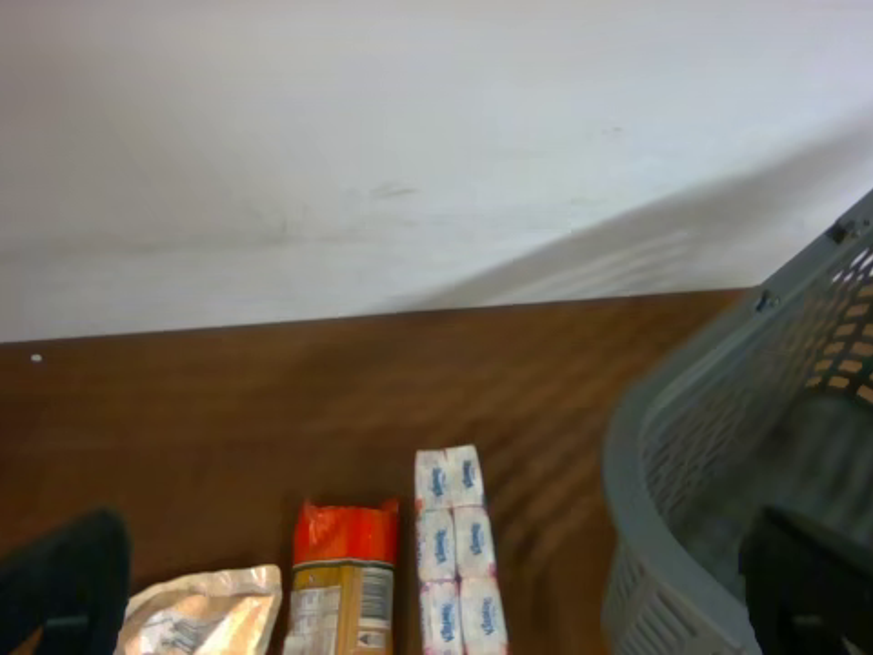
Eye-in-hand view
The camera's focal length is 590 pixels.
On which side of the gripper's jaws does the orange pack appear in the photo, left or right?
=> left
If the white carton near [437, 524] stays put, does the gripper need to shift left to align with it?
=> yes
